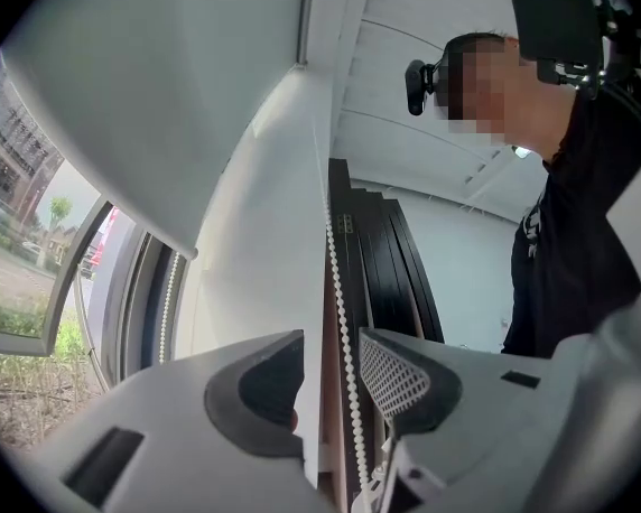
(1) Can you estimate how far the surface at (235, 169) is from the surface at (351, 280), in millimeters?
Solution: 360 millimeters
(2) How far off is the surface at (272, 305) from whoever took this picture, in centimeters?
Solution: 25.8 centimeters
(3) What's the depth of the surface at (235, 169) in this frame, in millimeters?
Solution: 341 millimeters
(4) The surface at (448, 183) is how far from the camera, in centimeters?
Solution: 169.9 centimeters
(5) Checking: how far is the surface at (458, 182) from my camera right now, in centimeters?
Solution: 165.4 centimeters
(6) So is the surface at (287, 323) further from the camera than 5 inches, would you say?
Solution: Yes
